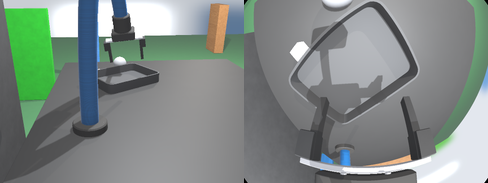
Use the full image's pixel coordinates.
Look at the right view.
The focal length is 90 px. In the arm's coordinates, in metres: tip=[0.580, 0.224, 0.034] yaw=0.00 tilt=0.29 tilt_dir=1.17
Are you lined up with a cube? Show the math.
Cube: at (298, 50)
Where the gripper would land: (359, 75)
Error right in the image ≈ -0.112 m
Error up in the image ≈ 0.072 m
Image right, in the arm's axes = (cos(yaw), sin(yaw)) = (cos(0.00), sin(0.00)) = (1.000, 0.000)
Image up, in the arm's axes = (-sin(yaw), cos(yaw)) = (0.000, 1.000)
Move = error right * image right + error up * image up = -0.112 * (1.000, 0.000) + 0.072 * (0.000, 1.000) = (-0.112, 0.072) m
Target = tip + move = (0.580, 0.224) + (-0.112, 0.072) = (0.468, 0.296) m
Length of the move = sqrt((-0.112)^2 + 0.072^2) = 0.133 m
Lined up (within 0.02 m)? 0.133 >= 0.02, so no
